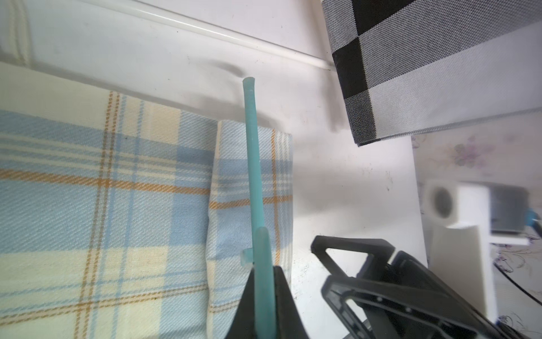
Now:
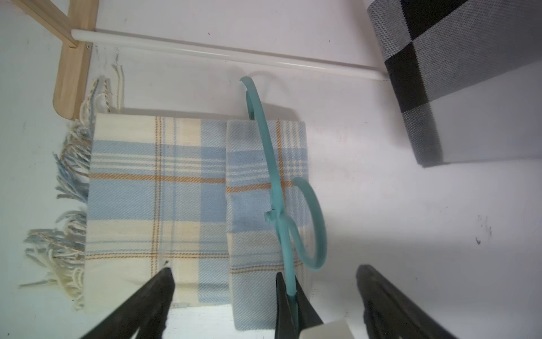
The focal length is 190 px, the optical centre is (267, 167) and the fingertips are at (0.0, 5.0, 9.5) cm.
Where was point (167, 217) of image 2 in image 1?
[115, 243]
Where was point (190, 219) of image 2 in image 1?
[153, 243]
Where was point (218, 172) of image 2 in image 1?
[198, 180]
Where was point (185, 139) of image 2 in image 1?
[156, 133]
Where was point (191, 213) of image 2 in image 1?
[156, 235]
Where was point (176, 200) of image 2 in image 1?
[133, 217]
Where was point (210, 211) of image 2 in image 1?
[184, 231]
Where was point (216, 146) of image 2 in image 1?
[197, 147]
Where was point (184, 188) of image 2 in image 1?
[147, 199]
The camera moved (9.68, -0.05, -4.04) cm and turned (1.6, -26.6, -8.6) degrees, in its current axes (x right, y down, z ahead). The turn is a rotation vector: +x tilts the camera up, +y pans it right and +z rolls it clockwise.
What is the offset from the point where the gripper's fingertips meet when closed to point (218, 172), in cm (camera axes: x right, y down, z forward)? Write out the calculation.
In image 1: (198, 180)
Lens distortion: small
Corrected for the turn = (198, 180) rotated by (-1.6, 26.6, 8.6) degrees = (287, 181)
Parallax in x = 287 - 218 = 69 px
Pixels from centre = 287 - 267 = 20 px
Depth = (focal length × move right - pixels from centre × move ahead) / parallax = (190 × 9.68 - 20 × (-4.04)) / 69 = (1839.2 - (-80.8)) / 69 = 1920 / 69 = 27.8 cm
Right of the camera = (x - centre x) × depth / focal length = (218 - 267) × 27.8 / 190 = -7.2 cm
Down from the camera = (y - centre y) × depth / focal length = (172 - 167) × 27.8 / 190 = 0.7 cm
From the fingertips = (right, down, depth) - fingertips = (-7.2, 0.7, 27.8) - (0.0, 5.0, 9.5) = (-7.2, -4.3, 18.3) cm
If I closed now, would that point be between the fingertips? no
